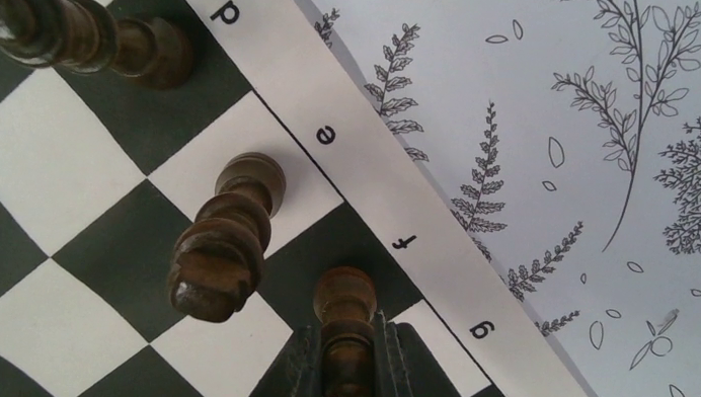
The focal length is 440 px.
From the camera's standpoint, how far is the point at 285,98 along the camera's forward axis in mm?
109

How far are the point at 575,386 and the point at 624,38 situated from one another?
102 mm

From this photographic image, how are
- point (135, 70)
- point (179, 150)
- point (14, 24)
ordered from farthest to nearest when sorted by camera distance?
point (179, 150) > point (135, 70) > point (14, 24)

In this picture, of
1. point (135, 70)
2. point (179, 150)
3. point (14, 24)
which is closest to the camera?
point (14, 24)

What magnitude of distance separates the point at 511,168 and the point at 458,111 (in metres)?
0.021

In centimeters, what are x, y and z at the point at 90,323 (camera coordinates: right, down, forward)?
(-7.6, 3.7, 12.6)

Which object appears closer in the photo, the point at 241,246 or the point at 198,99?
the point at 241,246

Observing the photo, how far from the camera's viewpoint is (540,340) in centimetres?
13.0

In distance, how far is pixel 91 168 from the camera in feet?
0.371

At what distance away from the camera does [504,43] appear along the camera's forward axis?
10.8 cm

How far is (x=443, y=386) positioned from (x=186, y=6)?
9.9 centimetres

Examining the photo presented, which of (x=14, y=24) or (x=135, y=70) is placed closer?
(x=14, y=24)

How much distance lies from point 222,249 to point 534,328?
0.326 feet

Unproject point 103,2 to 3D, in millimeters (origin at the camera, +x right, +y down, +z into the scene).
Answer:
(-59, -47, 102)

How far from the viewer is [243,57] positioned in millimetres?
106

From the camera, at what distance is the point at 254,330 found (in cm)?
12.8

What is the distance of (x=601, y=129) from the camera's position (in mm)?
114

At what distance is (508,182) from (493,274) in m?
0.027

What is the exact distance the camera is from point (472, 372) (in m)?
0.133

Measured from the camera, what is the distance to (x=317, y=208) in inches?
4.62

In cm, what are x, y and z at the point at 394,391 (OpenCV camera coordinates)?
(0.6, 2.8, 6.4)

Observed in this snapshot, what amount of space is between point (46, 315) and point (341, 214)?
92mm

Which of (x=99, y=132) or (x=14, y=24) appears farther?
(x=99, y=132)
